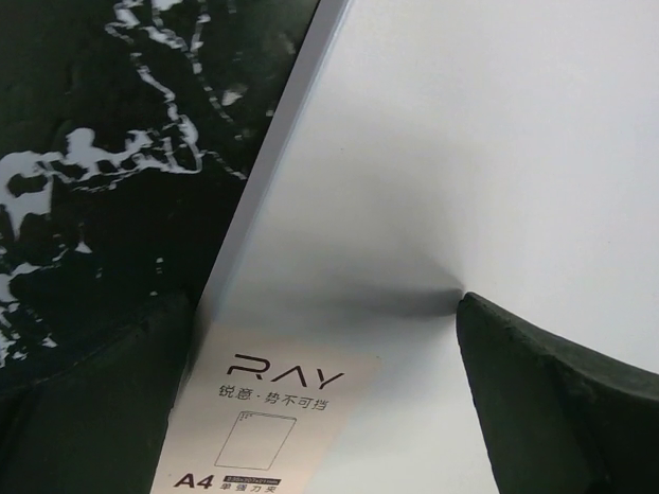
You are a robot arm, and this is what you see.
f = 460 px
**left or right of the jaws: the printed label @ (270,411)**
Left.

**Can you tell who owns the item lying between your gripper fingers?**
No, I can't tell who owns it from the photo.

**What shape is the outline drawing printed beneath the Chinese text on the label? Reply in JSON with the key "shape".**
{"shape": "rectangle"}

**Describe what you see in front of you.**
My dark gripper fingers are over a smooth white A4 folder with a pale RAY label in its lower left part, lying on a black surface with white marble-like veins.

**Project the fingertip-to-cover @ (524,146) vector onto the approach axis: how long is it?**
Around 1.0 inches forward.

